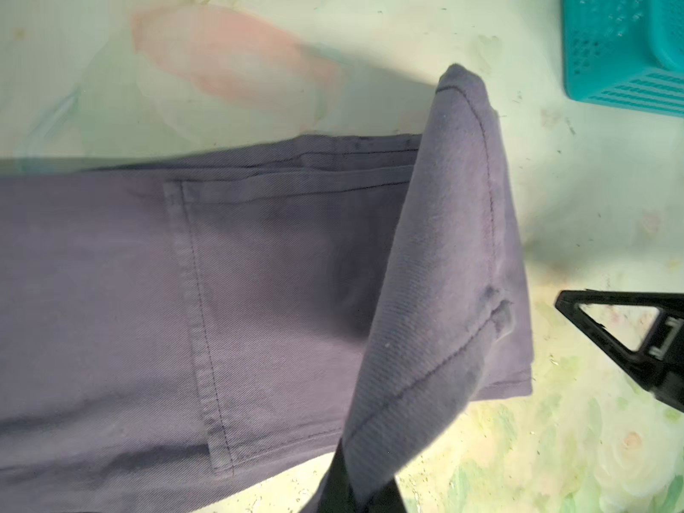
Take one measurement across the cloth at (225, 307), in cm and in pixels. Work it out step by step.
True size ≈ 26.0 cm
Opposite edges: (190, 157), (265, 478)
Size in pixels = √((265 - 190)² + (478 - 157)²) = 330 px
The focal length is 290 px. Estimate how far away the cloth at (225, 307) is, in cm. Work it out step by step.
Distance from the camera = focal length · true size / size in pixels = 290 · 26.0 / 330 = 22.8 cm
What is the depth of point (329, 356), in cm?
26.1
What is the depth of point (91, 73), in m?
0.217
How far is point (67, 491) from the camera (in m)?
0.212
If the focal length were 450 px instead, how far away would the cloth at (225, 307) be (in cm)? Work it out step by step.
Distance from the camera = focal length · true size / size in pixels = 450 · 26.0 / 330 = 35.5 cm
